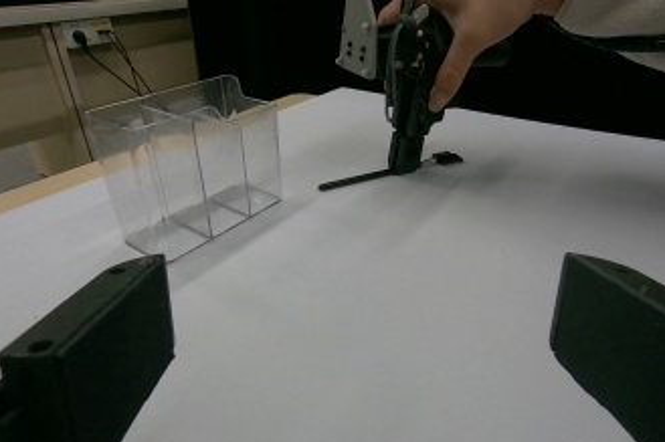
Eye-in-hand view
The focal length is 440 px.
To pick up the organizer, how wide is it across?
Maybe 5.1 in.
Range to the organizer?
The camera is 11.2 in from the organizer.
